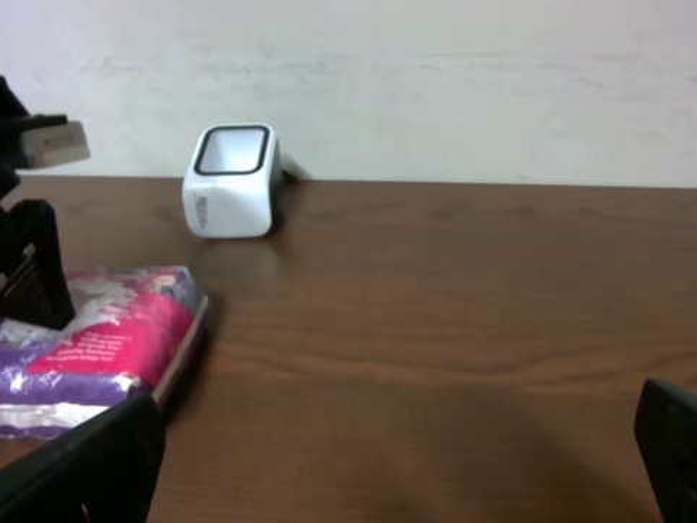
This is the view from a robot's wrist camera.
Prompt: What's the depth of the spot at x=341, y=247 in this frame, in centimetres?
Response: 47.4

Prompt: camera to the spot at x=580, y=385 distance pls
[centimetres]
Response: 30.1

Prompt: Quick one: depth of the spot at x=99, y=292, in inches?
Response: 12.7

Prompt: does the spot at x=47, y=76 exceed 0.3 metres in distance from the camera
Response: yes

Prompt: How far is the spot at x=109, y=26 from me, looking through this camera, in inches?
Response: 22.5

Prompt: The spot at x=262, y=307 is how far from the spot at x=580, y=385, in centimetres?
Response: 25.1

